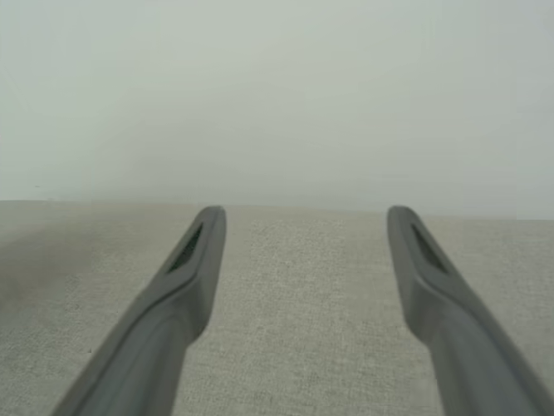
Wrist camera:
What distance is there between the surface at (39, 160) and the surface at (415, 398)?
About 81.0 centimeters
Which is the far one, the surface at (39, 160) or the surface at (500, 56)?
The surface at (39, 160)
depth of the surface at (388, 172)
About 61.0 centimeters
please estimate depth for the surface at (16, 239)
About 49.7 centimeters
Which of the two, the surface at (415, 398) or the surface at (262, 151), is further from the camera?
The surface at (262, 151)
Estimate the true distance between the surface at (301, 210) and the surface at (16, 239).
About 34.2 centimeters
